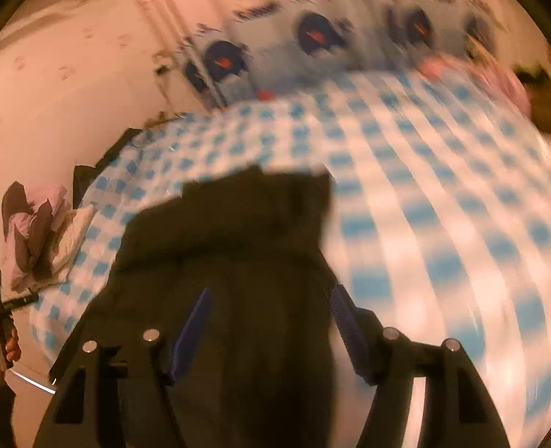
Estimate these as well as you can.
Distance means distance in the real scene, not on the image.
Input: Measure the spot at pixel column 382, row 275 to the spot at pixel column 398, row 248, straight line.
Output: 5.0 centimeters
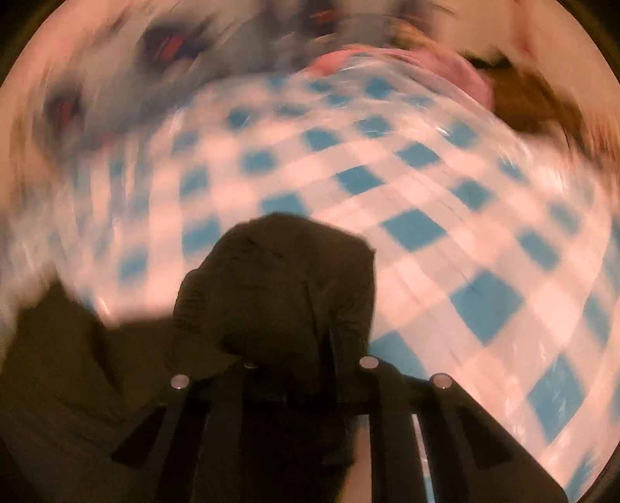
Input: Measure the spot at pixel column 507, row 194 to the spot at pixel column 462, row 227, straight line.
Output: 10.3 centimeters
